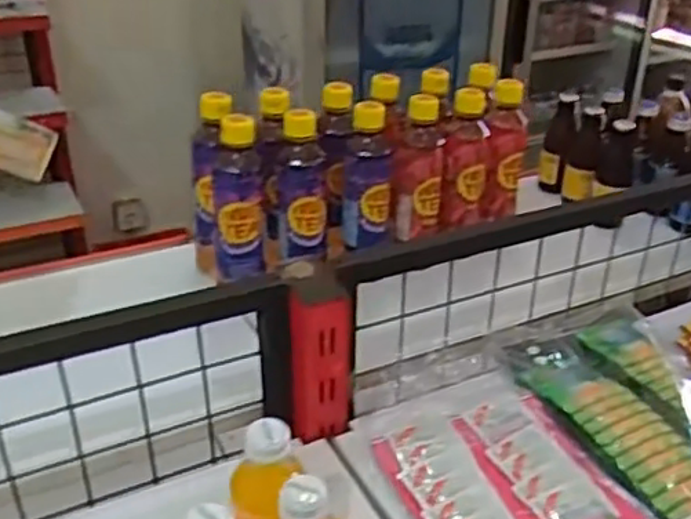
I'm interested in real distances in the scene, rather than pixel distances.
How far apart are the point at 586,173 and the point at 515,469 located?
0.518 meters

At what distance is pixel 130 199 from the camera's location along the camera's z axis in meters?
2.706

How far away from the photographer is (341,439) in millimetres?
668

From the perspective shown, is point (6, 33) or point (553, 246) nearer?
point (553, 246)

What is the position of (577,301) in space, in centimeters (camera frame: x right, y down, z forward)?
(23.8, 4.3, 79.5)

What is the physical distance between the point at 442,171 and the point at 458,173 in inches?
1.02

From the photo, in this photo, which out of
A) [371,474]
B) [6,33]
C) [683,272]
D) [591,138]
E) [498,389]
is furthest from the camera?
[6,33]

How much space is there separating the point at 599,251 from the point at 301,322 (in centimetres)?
34.4

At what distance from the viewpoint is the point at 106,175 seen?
2.664 meters

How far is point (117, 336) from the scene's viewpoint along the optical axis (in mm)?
591

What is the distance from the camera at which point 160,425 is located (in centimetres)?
64.6

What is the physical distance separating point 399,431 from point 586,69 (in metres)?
1.967

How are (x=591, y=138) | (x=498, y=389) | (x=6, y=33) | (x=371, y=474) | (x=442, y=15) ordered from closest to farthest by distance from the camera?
(x=371, y=474) < (x=498, y=389) < (x=591, y=138) < (x=442, y=15) < (x=6, y=33)

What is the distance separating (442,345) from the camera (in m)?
0.734

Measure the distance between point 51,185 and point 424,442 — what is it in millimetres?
1933

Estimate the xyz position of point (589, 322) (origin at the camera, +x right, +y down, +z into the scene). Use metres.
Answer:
(0.258, 0.066, 0.815)

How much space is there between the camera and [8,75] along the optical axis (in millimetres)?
2184

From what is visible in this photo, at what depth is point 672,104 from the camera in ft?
3.682

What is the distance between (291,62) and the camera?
6.297 ft

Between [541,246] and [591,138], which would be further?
[591,138]

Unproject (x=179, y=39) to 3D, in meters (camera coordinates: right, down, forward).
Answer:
(-0.514, -0.686, 2.481)

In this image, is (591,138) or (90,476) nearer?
(90,476)

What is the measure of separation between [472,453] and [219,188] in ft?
1.151
